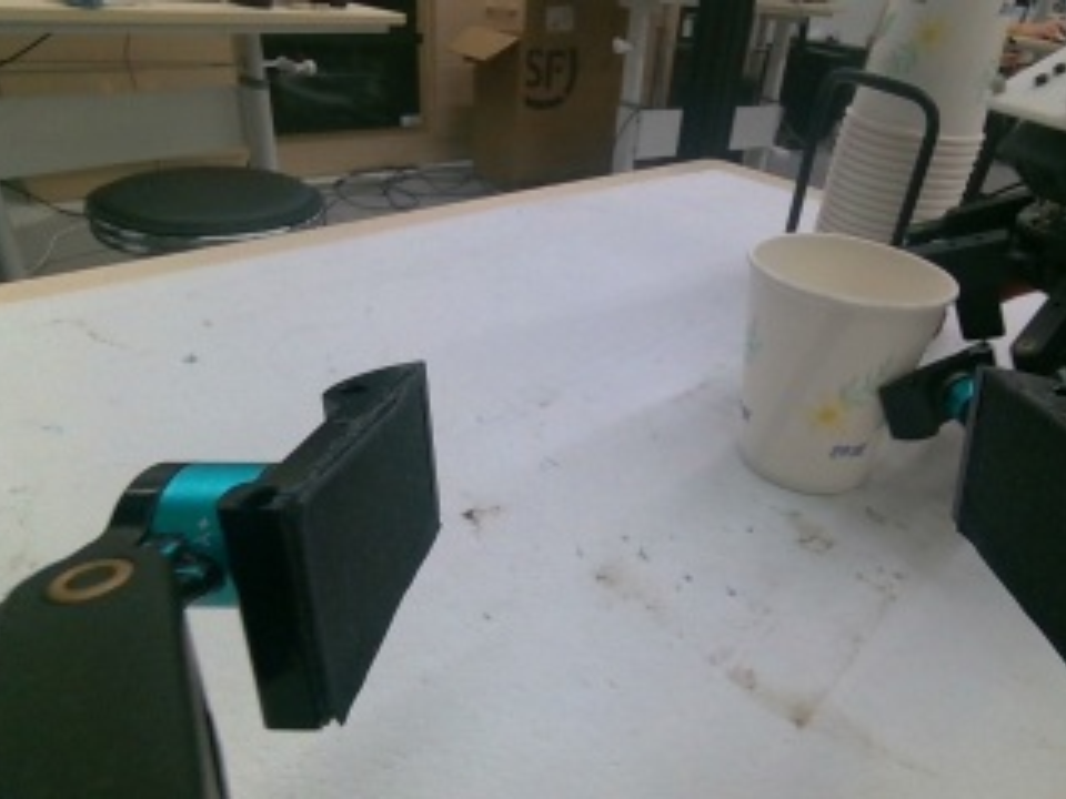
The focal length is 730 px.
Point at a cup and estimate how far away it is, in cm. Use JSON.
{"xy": [807, 387], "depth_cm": 25.0}
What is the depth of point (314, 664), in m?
0.072
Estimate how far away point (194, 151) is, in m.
1.745
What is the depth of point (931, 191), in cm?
36.8
